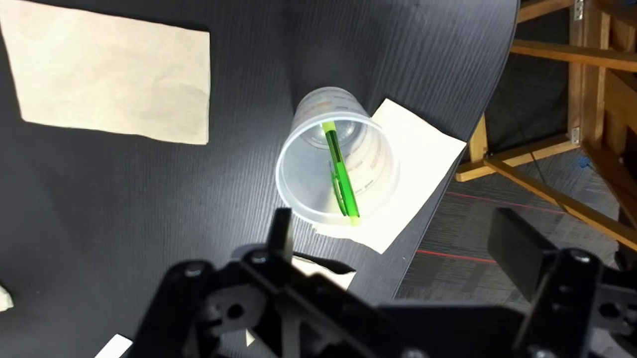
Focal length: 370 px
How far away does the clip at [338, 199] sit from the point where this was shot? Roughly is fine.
About 12 in.
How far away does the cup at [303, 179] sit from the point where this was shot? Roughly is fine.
About 13 in.
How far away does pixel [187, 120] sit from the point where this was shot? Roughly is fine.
About 14 in.
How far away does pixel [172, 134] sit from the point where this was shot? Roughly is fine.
About 14 in.
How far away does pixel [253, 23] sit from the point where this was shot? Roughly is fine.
About 12 in.
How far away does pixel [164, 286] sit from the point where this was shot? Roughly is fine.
About 4 in.
